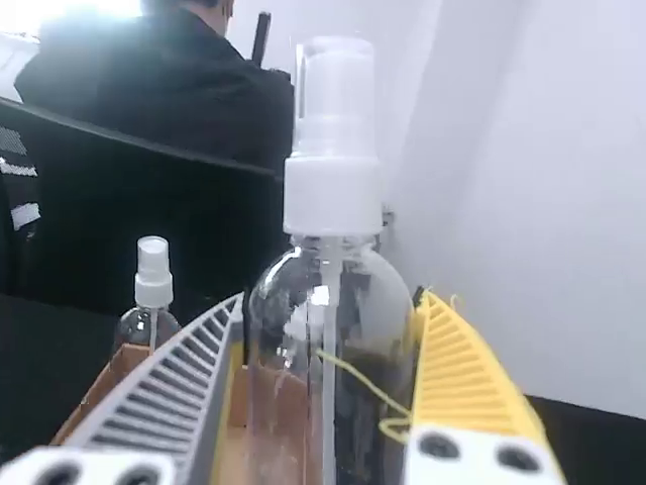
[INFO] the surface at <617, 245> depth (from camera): 103cm
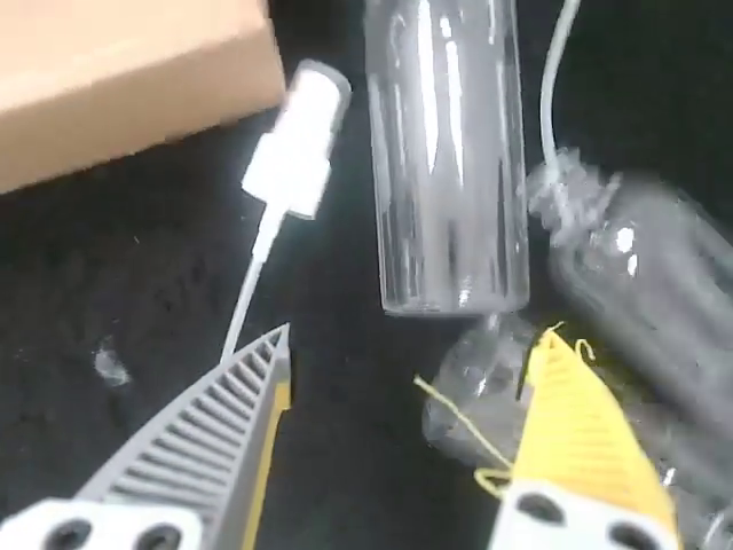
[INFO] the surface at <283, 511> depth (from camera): 17cm
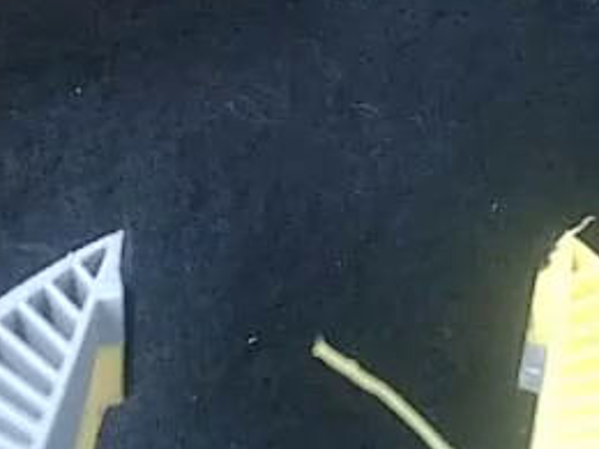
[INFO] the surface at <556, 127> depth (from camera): 20cm
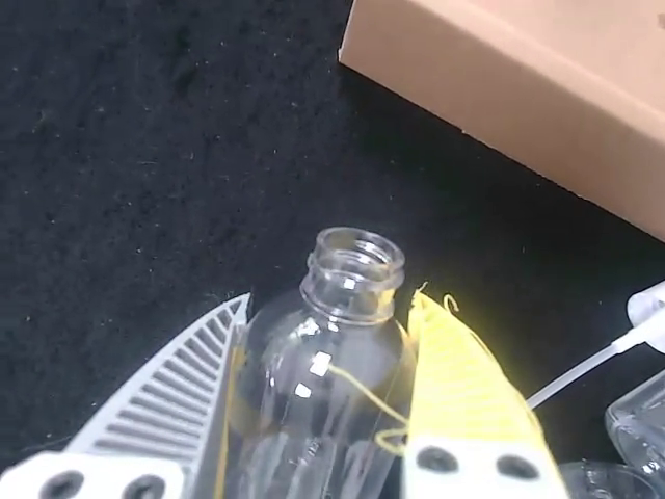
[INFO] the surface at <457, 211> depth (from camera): 17cm
